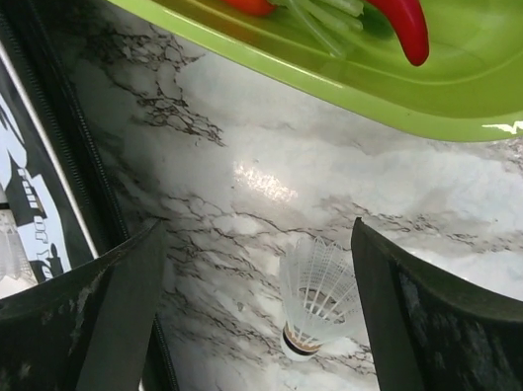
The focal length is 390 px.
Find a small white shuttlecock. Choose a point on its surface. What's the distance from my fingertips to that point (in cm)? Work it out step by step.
Where the fingertips would meet: pixel (257, 232), depth ~ 14.9 cm
Small white shuttlecock: pixel (317, 282), depth ~ 25.4 cm
Ahead = object depth - fingertip depth = 25.4 - 14.9 = 10.5 cm
Right of the fingertips ~ 3.5 cm
Down from the fingertips ~ 4.7 cm
Straight-line distance = sqrt(ahead**2 + right**2 + down**2) = sqrt(10.5**2 + 3.5**2 + 4.7**2) = 12.0 cm
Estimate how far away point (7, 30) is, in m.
0.160
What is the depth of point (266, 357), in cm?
28.3
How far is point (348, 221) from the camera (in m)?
0.238
